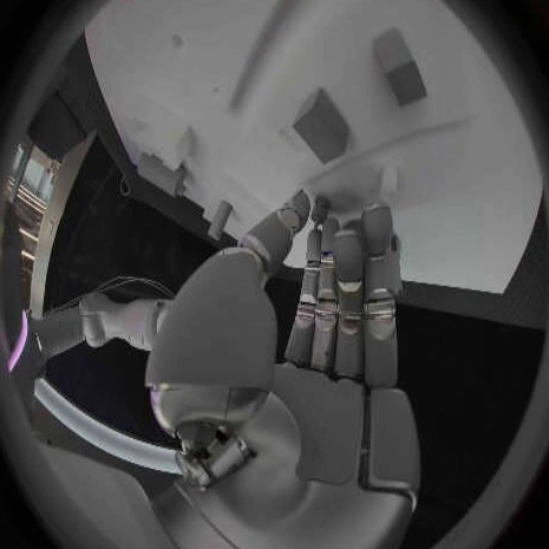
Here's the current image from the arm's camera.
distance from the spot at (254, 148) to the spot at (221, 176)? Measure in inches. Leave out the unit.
2.4

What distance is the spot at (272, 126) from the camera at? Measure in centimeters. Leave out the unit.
7.8

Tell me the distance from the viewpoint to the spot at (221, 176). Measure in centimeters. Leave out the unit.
14.8

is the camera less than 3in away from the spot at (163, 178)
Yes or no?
No.

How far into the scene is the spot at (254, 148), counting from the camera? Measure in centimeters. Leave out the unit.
10.3

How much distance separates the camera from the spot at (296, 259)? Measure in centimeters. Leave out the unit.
29.0

